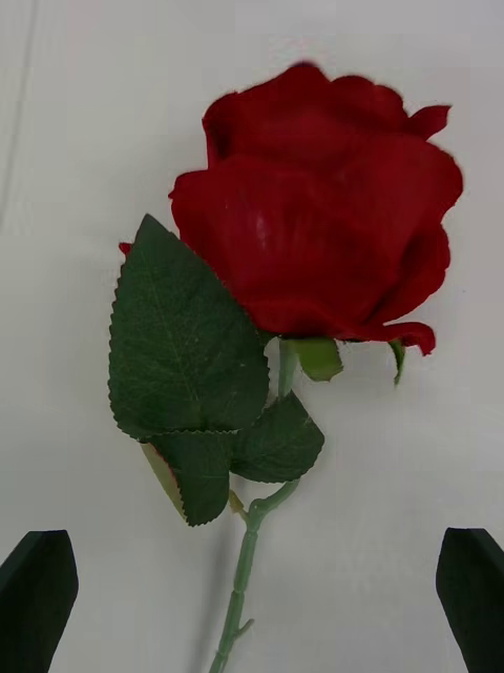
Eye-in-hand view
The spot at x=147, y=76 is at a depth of 14.1 centimetres.
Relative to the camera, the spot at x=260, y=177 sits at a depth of 8.6 centimetres.
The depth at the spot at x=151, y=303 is 9.9 centimetres.
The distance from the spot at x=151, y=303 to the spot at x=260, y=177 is 3.8 centimetres.
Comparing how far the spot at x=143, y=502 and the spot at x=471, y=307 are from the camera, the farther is the spot at x=143, y=502.
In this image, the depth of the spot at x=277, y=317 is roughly 9.9 centimetres.
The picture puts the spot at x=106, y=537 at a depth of 18.2 centimetres.
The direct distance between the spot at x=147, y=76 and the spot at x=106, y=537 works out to 18.6 centimetres.
